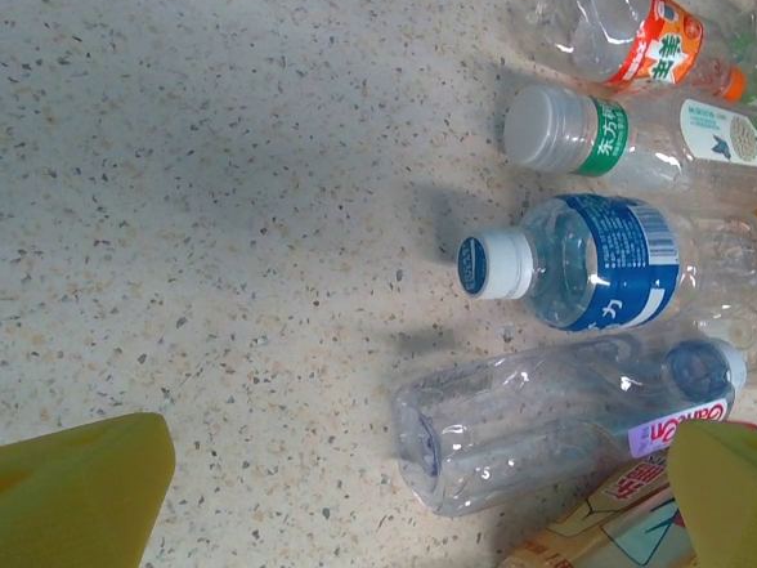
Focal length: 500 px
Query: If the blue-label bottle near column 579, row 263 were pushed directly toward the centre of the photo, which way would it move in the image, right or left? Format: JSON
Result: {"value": "left"}
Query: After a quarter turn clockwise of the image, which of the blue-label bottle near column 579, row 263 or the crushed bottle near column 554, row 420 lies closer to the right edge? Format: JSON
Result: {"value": "the blue-label bottle"}
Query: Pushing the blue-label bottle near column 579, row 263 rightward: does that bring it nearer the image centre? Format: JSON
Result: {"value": "no"}
